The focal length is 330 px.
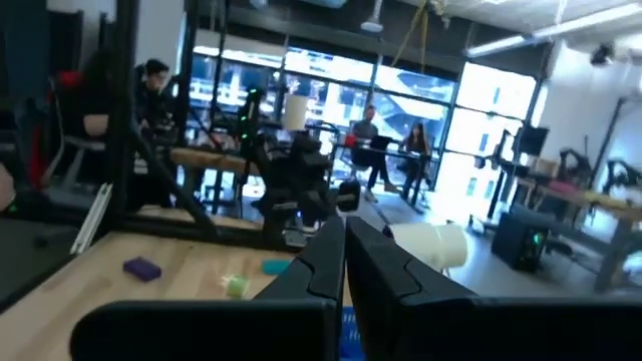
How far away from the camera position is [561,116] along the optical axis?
383.3 centimetres

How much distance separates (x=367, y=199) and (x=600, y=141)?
2.615m

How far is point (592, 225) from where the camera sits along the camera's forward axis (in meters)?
2.934

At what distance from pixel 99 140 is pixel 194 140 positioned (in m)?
0.506

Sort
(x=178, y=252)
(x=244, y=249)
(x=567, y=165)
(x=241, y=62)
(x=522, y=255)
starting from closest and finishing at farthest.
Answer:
(x=178, y=252), (x=244, y=249), (x=522, y=255), (x=567, y=165), (x=241, y=62)

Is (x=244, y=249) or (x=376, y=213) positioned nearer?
(x=244, y=249)

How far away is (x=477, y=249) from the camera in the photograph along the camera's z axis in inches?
131.44

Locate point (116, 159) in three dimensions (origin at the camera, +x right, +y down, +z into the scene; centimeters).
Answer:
(-43.5, -3.7, 69.5)

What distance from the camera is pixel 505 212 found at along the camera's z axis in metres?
3.224

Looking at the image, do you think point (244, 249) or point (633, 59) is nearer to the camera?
point (244, 249)

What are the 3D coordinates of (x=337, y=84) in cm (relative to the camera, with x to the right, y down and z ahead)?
(22.9, -116.3, 409.8)

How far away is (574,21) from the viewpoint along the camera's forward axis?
2932 mm

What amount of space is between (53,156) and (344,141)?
2.775 metres

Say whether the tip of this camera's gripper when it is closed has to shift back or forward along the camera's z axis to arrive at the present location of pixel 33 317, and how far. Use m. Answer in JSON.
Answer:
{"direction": "forward", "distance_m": 0.336}

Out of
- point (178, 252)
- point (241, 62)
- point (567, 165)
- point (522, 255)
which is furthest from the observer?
point (241, 62)

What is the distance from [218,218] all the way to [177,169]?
3.409 feet

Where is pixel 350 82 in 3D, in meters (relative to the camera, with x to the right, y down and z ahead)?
(0.393, -1.189, 4.099)

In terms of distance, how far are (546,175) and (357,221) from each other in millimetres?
4089

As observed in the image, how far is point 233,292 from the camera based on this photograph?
576mm

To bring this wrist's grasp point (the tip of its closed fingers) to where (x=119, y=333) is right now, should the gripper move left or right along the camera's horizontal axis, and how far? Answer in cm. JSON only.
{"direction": "left", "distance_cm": 3.3}

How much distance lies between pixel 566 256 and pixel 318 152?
336.8 centimetres

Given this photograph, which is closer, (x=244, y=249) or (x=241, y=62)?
(x=244, y=249)

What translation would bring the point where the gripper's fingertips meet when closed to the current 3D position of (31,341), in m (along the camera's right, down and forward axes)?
(-0.374, 0.189, 0.299)

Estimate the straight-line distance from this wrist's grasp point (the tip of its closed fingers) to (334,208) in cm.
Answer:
48.1

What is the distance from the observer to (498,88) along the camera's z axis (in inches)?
163.66

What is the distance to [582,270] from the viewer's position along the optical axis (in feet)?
9.802

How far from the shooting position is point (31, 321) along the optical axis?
0.439 meters
